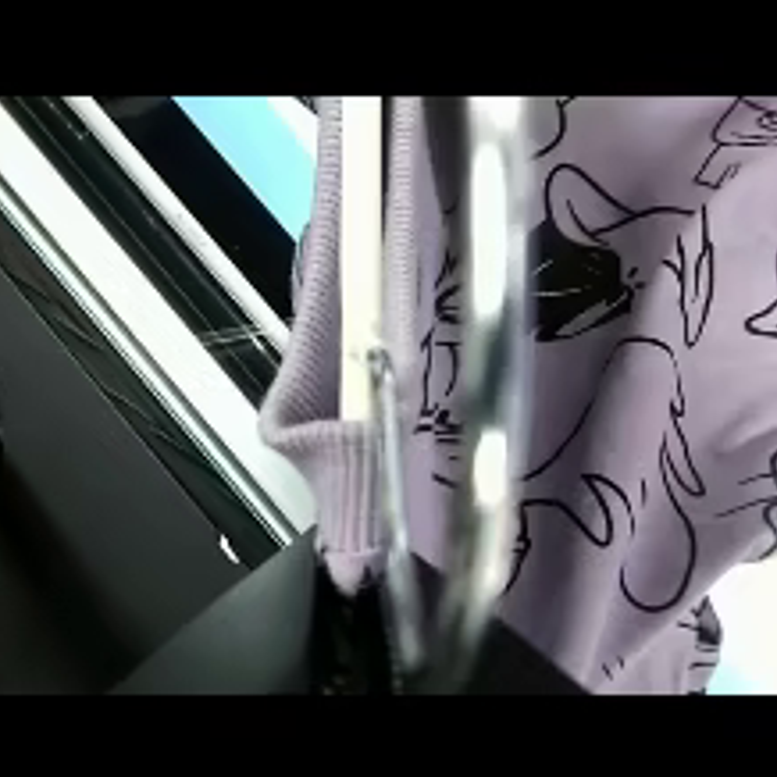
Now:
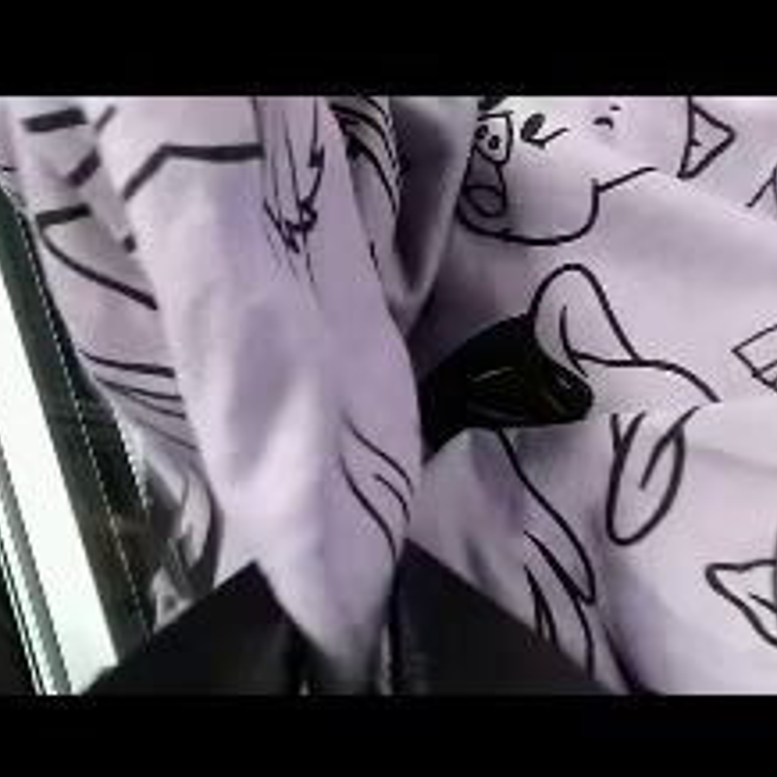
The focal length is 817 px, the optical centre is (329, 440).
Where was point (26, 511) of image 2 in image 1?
[207, 412]
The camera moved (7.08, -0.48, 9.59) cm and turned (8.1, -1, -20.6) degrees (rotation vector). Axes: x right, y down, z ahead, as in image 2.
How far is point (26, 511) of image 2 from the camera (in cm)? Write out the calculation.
In image 1: (207, 412)
Lens distortion: small
Corrected for the turn = (207, 412) rotated by (-8.1, 1, 20.6) degrees = (218, 487)
Parallax in x = 218 − 26 = 192 px
Pixels from centre = 218 − 329 = -111 px
Depth = (focal length × move right − pixels from centre × move ahead) / parallax = (817 × 7.08 − (-111) × 9.59) / 192 = (5784.36 − (-1064.49)) / 192 = 6848.85 / 192 = 35.7 cm
